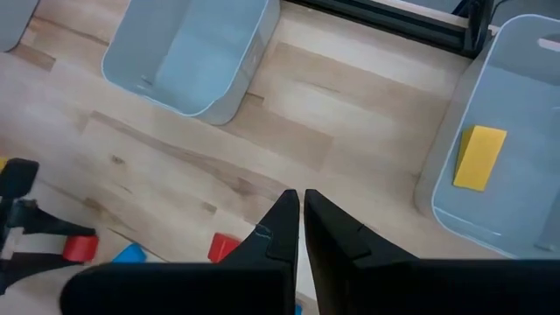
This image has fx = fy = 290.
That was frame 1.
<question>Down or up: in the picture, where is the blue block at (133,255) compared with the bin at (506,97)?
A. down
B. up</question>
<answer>A.</answer>
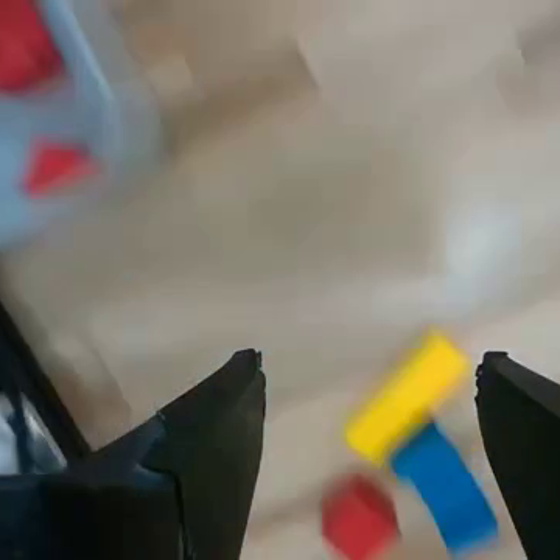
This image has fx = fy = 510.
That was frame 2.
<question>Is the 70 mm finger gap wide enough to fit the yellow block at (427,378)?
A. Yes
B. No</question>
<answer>A.</answer>
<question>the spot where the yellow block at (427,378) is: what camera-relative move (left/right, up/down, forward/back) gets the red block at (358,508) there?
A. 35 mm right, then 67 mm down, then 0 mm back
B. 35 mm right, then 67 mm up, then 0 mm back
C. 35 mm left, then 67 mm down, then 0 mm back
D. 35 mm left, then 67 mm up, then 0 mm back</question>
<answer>B.</answer>
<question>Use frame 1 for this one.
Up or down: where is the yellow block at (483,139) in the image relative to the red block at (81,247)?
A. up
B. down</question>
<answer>A.</answer>
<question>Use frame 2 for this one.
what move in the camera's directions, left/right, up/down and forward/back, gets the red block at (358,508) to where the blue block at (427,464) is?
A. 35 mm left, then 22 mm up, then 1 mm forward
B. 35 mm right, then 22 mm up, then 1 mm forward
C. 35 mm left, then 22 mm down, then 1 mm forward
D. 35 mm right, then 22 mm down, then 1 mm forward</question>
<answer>B.</answer>
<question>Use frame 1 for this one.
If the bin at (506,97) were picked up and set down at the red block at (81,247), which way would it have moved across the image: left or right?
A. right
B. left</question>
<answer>B.</answer>
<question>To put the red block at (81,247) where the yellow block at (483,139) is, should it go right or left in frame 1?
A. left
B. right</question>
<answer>B.</answer>
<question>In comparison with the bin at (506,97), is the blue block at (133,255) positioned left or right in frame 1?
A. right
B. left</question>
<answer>B.</answer>
